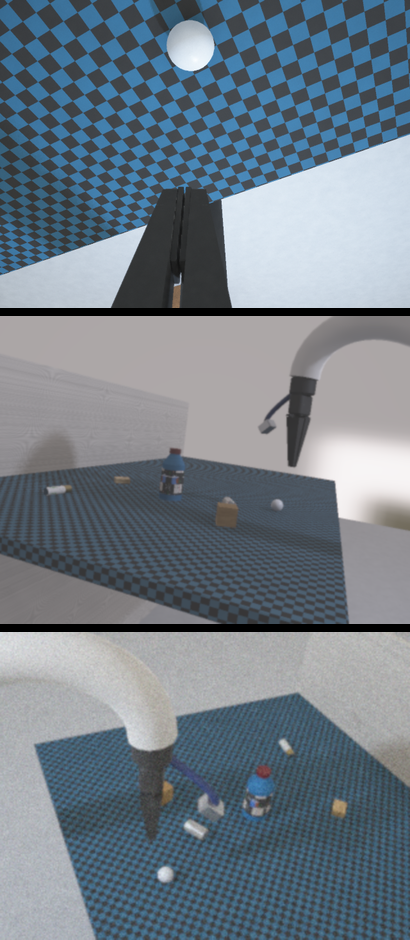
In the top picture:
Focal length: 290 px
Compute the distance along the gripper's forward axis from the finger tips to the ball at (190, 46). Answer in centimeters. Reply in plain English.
Around 9.3 cm to go.

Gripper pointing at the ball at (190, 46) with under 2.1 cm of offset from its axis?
no

